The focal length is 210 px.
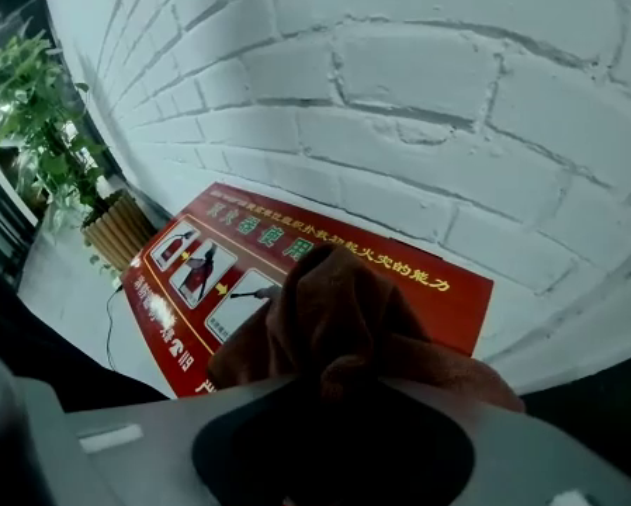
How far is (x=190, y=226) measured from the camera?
24.2 cm

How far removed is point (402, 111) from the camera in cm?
13.9

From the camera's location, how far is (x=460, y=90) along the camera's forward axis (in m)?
0.10

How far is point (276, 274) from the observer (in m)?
0.16

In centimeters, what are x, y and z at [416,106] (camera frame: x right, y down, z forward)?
(7.0, -10.9, 12.9)

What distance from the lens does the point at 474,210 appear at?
150mm

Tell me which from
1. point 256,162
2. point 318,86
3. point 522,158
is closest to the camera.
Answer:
point 522,158

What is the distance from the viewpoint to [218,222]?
0.749 ft

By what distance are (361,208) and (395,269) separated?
0.12 metres

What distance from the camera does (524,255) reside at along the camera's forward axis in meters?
0.14

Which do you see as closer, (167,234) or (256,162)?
(167,234)

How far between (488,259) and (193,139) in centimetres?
52.7

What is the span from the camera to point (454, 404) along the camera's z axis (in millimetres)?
58

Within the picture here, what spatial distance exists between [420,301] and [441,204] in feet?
0.33

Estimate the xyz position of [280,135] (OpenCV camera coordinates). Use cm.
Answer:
(-4.4, -13.9, 24.0)

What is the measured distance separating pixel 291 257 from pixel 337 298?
74 mm

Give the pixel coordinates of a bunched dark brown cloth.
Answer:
(340, 314)

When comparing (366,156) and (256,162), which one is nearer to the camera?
(366,156)
